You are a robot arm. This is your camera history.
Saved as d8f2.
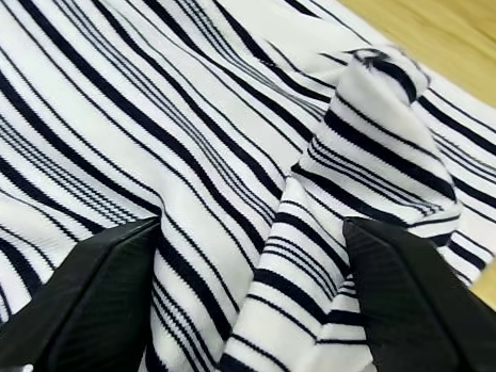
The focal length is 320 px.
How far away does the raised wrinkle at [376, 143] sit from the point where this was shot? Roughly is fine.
0.10 m.
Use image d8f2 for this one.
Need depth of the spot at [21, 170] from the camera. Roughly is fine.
0.10 m.
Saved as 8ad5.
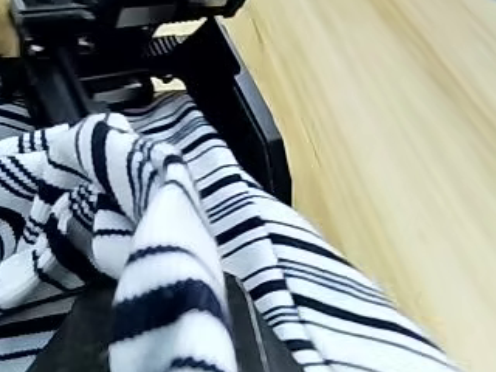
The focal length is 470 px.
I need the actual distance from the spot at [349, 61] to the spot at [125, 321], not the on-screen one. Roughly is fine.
0.35 m.
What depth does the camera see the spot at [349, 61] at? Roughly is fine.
0.38 m.
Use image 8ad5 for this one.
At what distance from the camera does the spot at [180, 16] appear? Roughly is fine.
0.16 m.
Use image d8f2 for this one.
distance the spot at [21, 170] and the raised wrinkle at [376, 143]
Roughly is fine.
0.11 m.
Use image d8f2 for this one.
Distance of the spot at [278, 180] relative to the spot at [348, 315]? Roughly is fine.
0.05 m.
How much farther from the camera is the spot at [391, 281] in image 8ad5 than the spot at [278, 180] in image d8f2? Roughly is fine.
0.10 m.
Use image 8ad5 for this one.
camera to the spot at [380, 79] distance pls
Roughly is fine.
0.38 m.
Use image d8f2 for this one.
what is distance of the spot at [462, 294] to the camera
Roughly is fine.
0.06 m.
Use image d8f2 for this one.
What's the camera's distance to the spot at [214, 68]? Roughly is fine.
0.13 m.
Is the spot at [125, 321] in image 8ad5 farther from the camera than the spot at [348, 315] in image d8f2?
Nope.
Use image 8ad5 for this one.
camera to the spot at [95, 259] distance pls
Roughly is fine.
0.08 m.
